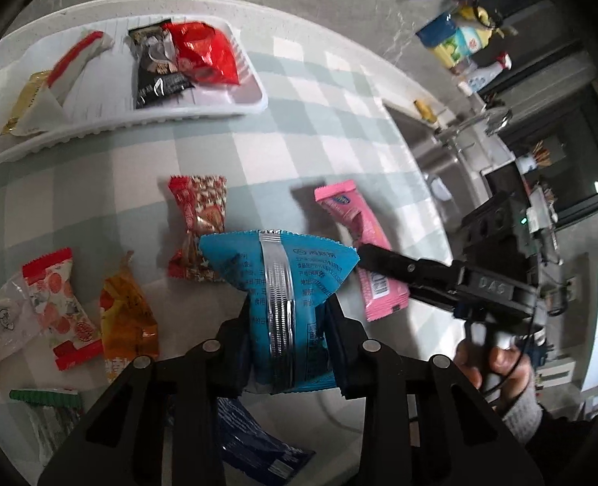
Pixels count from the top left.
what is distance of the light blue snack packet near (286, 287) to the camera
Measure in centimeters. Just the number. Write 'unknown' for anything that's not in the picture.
8.9

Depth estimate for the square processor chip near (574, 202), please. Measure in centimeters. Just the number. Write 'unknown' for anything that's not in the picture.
unknown

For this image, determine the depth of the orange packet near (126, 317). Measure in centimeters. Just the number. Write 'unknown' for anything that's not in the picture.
10.1

